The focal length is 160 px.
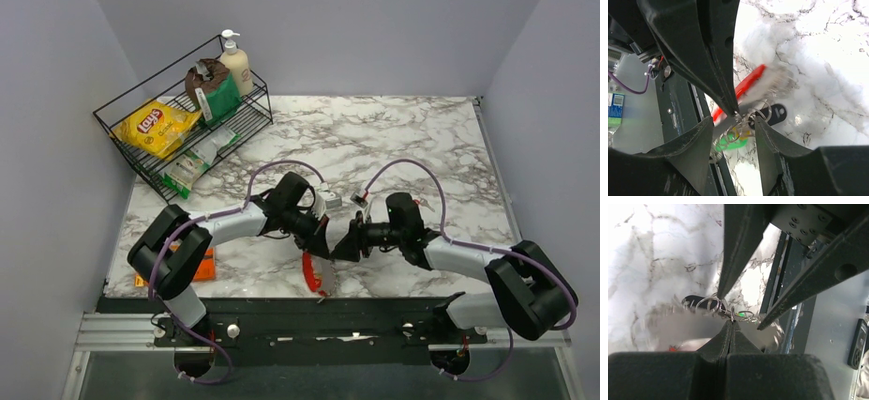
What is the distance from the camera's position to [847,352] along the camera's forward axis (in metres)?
0.513

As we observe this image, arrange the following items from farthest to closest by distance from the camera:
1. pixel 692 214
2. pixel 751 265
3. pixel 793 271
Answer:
pixel 793 271
pixel 751 265
pixel 692 214

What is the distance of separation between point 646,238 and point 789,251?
0.759 ft

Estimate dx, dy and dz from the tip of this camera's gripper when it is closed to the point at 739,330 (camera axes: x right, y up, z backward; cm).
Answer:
(0.6, 0.0, 3.2)

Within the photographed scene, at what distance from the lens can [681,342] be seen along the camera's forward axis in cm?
17.8

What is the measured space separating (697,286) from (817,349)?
0.334 metres

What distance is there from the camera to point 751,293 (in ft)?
0.784

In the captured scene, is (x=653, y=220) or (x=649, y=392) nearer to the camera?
(x=649, y=392)

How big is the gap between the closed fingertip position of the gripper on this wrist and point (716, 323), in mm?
57

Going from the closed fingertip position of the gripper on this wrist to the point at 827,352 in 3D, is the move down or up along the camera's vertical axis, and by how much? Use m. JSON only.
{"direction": "down", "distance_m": 0.110}

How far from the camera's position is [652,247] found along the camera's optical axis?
0.154 m

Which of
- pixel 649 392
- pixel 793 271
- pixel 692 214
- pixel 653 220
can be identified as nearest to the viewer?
pixel 649 392

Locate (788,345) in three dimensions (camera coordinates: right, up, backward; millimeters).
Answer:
(94, -79, -305)

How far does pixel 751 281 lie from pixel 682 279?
0.102 m

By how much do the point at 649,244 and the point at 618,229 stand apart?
0.082ft

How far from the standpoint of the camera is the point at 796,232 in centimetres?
12.5

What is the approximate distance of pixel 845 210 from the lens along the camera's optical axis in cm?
7.7

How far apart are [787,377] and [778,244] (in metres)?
0.273

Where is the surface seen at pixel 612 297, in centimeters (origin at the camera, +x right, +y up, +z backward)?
(-11.1, 0.5, -13.8)

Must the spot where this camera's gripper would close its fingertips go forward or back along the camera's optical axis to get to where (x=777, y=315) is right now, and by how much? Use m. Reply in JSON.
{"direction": "back", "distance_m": 0.035}

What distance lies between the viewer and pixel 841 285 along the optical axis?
17.22 inches

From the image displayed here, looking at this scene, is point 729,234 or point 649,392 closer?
point 649,392

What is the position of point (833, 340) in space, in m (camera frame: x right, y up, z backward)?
(0.258, -0.100, -0.436)

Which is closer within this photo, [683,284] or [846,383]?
[683,284]

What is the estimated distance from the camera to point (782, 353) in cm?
29.8

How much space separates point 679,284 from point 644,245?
4.8 centimetres

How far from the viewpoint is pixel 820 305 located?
373mm
